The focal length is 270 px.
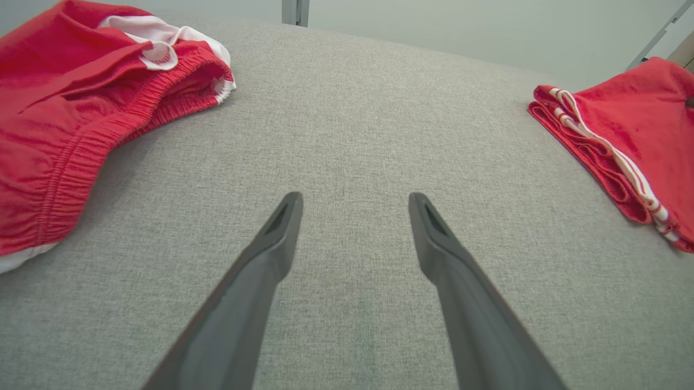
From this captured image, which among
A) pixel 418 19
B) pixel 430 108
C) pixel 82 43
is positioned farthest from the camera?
pixel 418 19

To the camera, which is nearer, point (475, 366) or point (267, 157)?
point (475, 366)

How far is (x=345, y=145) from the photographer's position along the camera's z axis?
20.9 cm

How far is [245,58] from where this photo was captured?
0.269 m

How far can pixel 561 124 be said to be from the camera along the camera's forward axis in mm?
269

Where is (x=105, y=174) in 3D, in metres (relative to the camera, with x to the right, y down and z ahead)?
(-0.153, -0.008, 0.165)

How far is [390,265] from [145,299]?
0.447 ft

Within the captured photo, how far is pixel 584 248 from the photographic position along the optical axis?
0.636 feet

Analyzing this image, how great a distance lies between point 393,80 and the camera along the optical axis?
0.286 meters

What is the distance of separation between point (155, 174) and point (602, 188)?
0.365 meters

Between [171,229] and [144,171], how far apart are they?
4.9 centimetres

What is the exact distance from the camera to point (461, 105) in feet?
0.895

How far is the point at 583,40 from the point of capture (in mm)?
667

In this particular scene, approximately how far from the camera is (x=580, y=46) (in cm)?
67.8

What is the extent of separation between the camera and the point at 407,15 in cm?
63.8

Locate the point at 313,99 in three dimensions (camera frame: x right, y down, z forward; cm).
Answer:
(-2.8, -7.8, 23.9)

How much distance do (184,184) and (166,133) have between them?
0.050m

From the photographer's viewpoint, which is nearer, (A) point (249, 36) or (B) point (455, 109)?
(B) point (455, 109)

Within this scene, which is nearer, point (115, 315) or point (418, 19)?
point (115, 315)

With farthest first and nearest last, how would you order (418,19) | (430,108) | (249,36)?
(418,19), (249,36), (430,108)

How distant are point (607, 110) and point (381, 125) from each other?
0.256m

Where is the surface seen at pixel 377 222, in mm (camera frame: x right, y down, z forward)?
(22, 24, 176)

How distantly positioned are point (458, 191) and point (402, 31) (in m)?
0.615
